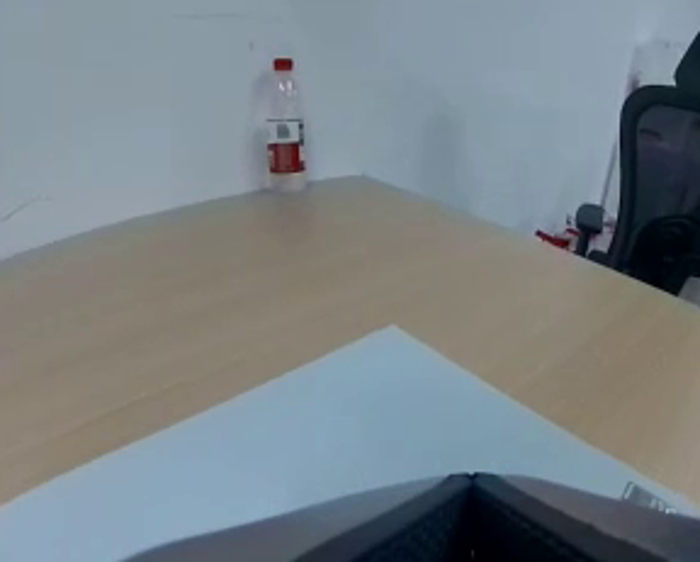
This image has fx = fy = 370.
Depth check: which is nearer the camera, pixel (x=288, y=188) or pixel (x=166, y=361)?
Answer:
Pixel (x=166, y=361).
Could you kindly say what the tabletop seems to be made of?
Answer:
The tabletop seems to be made of light wood or a wood-look laminate.
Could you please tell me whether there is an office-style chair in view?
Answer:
Yes, a dark office-style chair is partly visible on the right.
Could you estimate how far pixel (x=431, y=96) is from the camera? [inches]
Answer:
32.3 inches.
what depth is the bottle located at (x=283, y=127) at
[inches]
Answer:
25.3 inches.
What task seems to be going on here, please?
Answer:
No clear task is under way, though the gripper appears to be positioned over a pale sheet on a table.
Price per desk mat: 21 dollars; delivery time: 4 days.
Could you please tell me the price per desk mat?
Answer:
21 dollars
